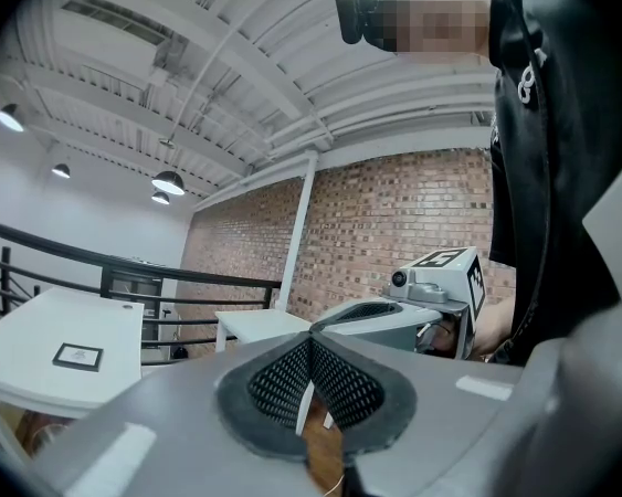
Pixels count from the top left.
Query: Could you estimate how far pixel (224,136) is from the camera (centimeters)? No need to be exact.
Result: 222 cm.
Query: Measure pixel (224,136) to pixel (324,211), straight line. Report lengths in centimeters. No need to be exact.
Result: 215 cm.
Query: I'd like to know how much farther pixel (218,289) is than pixel (324,211) from where the camera is. Report lengths in centimeters. No need to be exact.
Result: 110 cm.
Query: Is pixel (243,224) nearer to the point the photo was taken from than pixel (269,325)? (yes/no)
Result: No.
Query: How far away does pixel (187,130) sit from the point where this was shot (centimeters)? No need to be exact.
Result: 198 cm.
Query: Give an estimate of the distance between pixel (249,156) and pixel (187,130). Report lengths in centimeters. No need to be exact.
Result: 116 cm.
Query: From this vantage point, how far off is pixel (249,156) (centimeters)? No need to be exact.
Result: 271 cm.
